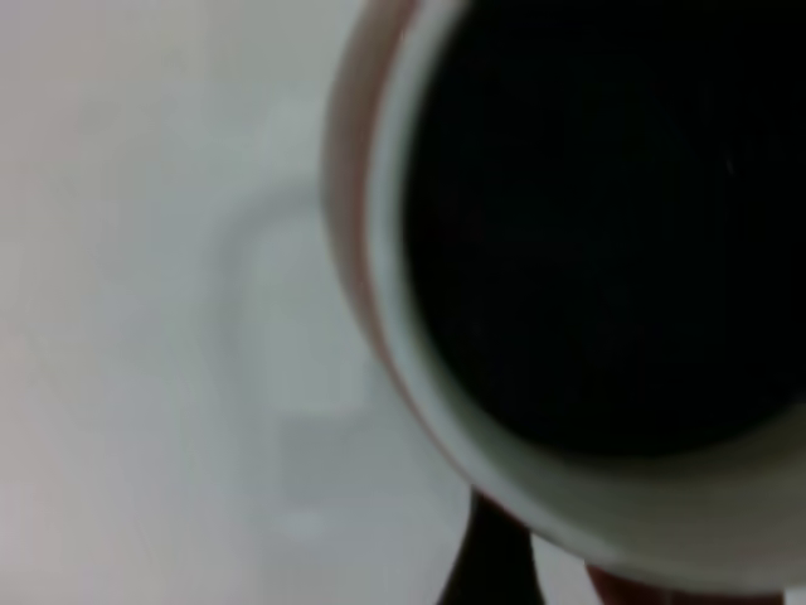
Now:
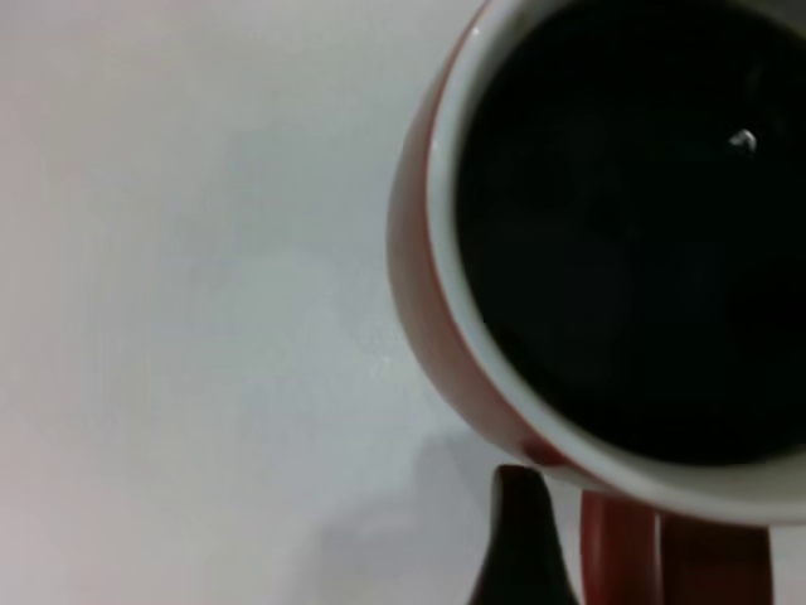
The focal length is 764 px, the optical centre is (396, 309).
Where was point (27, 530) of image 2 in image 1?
out of view
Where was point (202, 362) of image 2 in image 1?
out of view
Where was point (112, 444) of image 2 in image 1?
out of view
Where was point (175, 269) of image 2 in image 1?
out of view
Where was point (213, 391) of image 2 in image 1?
out of view
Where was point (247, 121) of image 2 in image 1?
out of view
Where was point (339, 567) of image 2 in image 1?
out of view
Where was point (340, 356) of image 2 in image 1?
out of view
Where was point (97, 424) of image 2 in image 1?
out of view
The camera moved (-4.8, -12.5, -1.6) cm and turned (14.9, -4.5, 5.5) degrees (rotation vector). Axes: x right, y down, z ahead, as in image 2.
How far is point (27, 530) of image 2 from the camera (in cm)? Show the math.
Same point in image 1: out of view, so can't triangulate
Depth by eye ≈ 20.4 cm
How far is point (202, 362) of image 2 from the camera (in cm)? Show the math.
Same point in image 1: out of view, so can't triangulate
Depth by eye ≈ 20.4 cm
